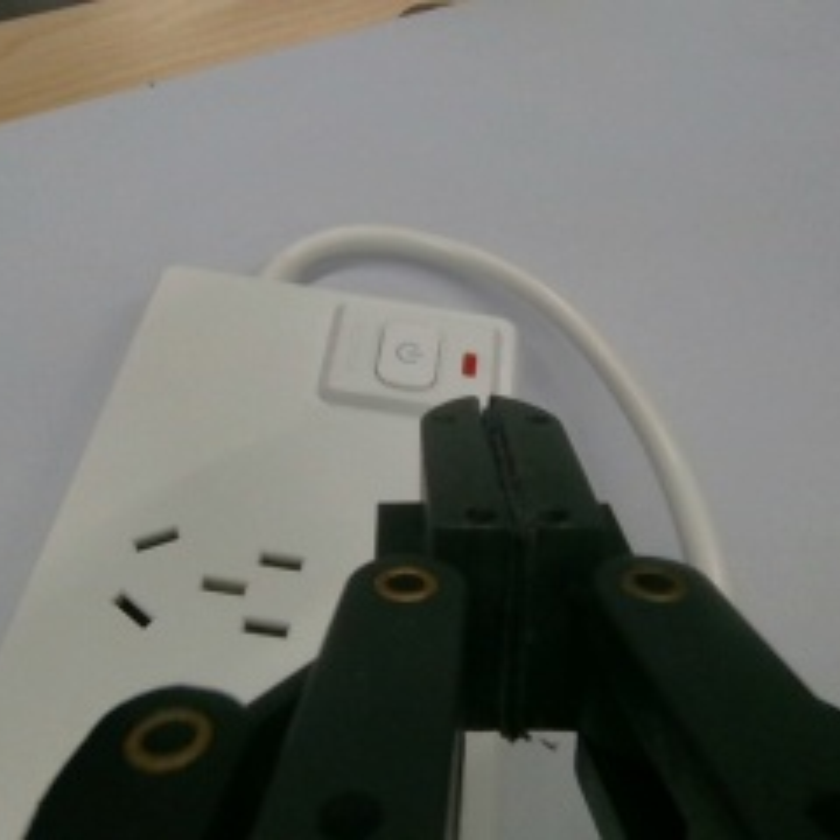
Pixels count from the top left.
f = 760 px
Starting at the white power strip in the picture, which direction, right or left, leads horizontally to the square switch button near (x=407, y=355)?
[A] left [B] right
[B] right
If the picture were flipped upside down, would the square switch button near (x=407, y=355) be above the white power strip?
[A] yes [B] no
[B] no
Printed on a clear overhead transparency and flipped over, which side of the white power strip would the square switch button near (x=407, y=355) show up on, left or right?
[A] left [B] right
[A] left
